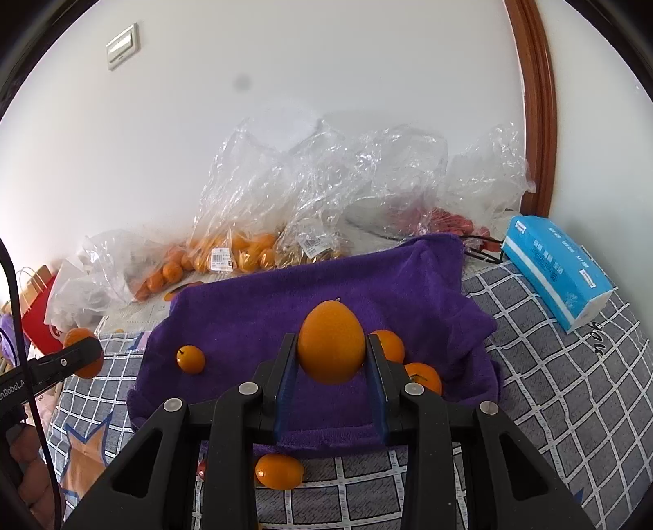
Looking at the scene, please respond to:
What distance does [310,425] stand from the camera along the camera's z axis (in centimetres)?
17.5

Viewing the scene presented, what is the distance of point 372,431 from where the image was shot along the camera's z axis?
0.139 metres

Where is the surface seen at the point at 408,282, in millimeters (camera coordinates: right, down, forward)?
(94, 19, 279)

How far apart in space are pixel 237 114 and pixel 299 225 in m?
0.231

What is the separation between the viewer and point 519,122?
1.129 feet

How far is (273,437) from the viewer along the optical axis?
2.44 inches

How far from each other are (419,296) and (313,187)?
0.199 m

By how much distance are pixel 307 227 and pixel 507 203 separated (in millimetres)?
357

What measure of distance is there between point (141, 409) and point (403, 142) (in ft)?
1.191

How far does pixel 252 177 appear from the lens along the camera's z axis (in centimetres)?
36.1

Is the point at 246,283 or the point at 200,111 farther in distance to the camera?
the point at 200,111

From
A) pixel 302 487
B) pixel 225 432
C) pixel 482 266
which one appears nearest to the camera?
pixel 225 432

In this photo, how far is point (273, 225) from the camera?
39.3 cm

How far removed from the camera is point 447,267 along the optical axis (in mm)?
279

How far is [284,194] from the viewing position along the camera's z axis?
1.225 feet

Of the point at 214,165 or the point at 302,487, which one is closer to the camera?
the point at 302,487

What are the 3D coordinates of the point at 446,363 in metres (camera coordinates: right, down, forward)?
(0.105, 0.085, 0.190)

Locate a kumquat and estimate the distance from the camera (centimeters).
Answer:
(332, 342), 10.2 centimeters
